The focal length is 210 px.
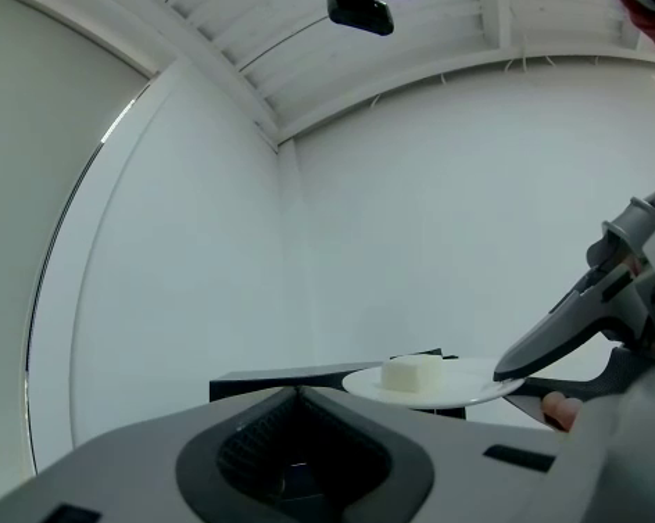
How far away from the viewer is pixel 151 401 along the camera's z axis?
0.38 m

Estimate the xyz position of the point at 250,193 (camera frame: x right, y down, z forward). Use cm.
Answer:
(-42.9, -39.7, 112.5)

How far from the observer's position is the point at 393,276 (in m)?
1.09

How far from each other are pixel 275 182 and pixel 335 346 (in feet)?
3.83

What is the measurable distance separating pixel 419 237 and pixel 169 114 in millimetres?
1368

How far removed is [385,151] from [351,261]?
34.84 inches

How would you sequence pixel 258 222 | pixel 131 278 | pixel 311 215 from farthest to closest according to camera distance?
1. pixel 311 215
2. pixel 258 222
3. pixel 131 278

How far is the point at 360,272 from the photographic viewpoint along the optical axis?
1.16 m

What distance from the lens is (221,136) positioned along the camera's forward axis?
1.00 m

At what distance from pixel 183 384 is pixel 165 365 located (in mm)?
90

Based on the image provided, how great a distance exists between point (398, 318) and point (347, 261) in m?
0.43

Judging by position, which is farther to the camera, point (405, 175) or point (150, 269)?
point (405, 175)

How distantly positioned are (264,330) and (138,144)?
95.0 centimetres

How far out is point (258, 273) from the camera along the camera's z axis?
1.01 m

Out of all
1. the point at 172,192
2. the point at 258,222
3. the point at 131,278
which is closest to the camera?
the point at 131,278

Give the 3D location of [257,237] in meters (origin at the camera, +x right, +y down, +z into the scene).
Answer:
(-0.371, -0.132, 1.078)

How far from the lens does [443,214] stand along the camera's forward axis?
3.662 ft

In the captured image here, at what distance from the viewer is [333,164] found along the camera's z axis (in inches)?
62.82

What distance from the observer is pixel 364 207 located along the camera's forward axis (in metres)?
1.33

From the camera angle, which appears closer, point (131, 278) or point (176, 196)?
point (131, 278)

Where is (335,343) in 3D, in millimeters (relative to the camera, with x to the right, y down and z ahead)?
(47, 426, 1043)

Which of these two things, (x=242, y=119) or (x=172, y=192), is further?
(x=242, y=119)

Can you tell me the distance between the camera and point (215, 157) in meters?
0.92
